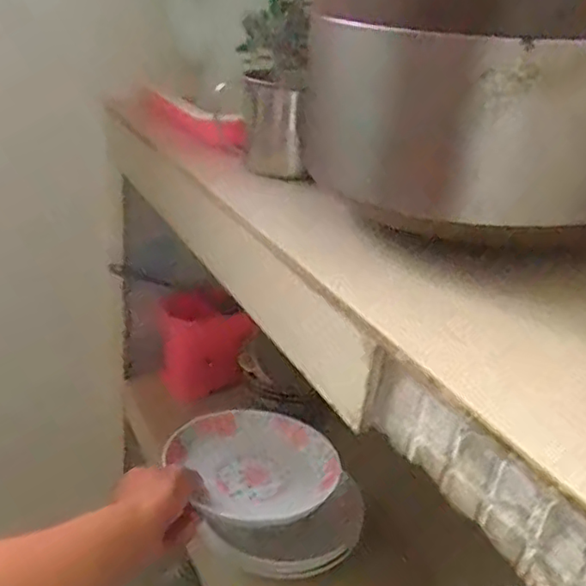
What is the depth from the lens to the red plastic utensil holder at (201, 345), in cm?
92.6
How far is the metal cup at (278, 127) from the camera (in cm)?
56.1
